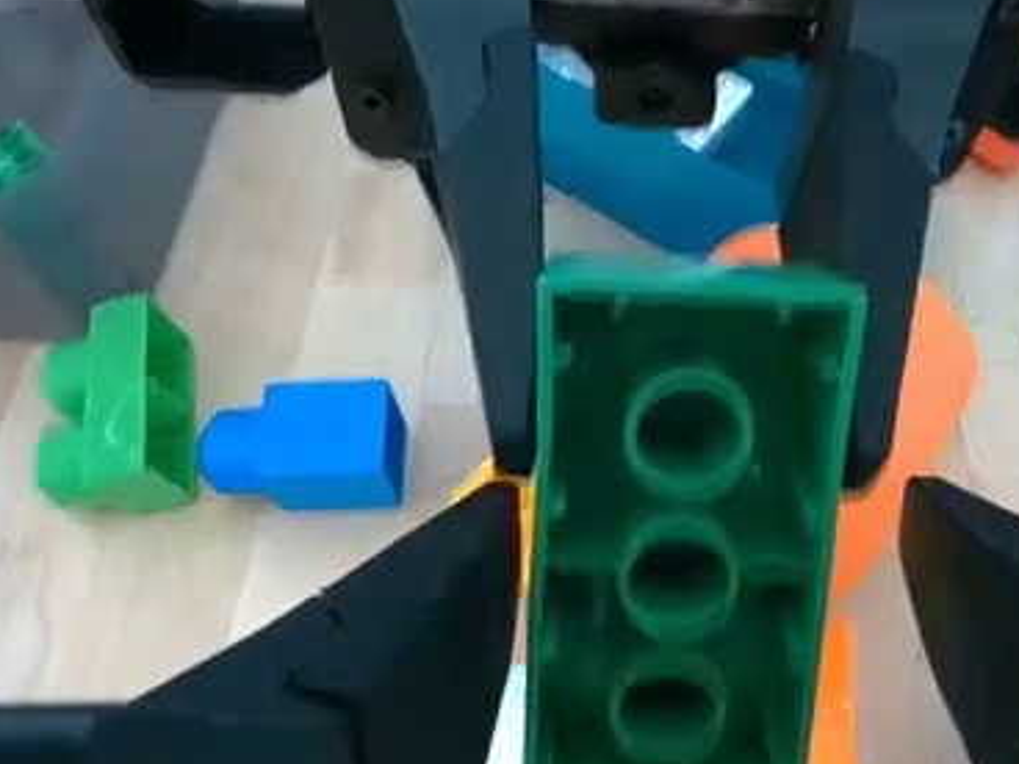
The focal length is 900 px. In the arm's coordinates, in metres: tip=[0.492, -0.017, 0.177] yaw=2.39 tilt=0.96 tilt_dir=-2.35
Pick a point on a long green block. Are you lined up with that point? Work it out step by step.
Long green block: at (685, 541)
Spot straight below the gripper: (704, 508)
Gap right in the picture ≈ -0.003 m
Gap up in the picture ≈ -0.008 m
Picture right, in the arm's axes = (cos(yaw), sin(yaw)) = (cos(2.39), sin(2.39)) = (-0.731, 0.683)
Picture up, in the arm's axes = (-sin(yaw), cos(yaw)) = (-0.683, -0.731)
Move = gap right · picture right + gap up · picture up = -0.003 · (-0.731, 0.683) + (-0.008) · (-0.683, -0.731) = (0.008, 0.004) m
Goal = tip + move = (0.492, -0.017) + (0.008, 0.004) = (0.500, -0.013) m
Distance to move = √(0.008² + 0.004²) = 0.009 m
Lined up (within 0.02 m)? 0.009 < 0.02, so yes
